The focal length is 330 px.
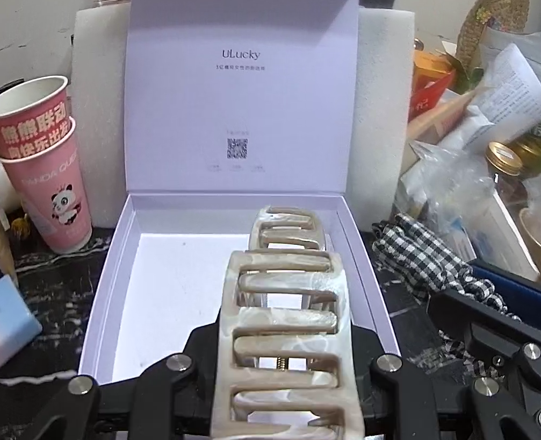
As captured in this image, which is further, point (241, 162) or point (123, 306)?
point (241, 162)

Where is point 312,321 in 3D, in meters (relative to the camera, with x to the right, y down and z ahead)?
(0.011, 0.026, 0.082)

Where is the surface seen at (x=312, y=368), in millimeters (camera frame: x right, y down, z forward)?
(11, 38, 78)

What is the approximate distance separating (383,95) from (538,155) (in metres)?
0.277

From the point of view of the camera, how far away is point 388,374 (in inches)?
2.85

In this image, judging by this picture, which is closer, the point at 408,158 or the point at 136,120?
the point at 136,120

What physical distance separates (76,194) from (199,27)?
0.201 metres

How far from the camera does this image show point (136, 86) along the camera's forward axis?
0.276 m

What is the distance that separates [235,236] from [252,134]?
114mm

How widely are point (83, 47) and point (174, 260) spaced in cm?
23.9

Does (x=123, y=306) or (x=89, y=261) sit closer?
(x=123, y=306)

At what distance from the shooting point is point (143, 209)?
1.061 feet

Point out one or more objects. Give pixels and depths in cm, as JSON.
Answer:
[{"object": "open lilac cardboard gift box", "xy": [104, 282], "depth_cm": 23.9}]

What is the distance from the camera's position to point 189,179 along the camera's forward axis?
1.029ft

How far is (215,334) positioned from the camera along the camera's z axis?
9.1 centimetres

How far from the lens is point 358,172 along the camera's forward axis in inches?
13.12

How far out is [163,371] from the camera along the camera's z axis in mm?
75

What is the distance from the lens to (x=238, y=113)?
296 millimetres
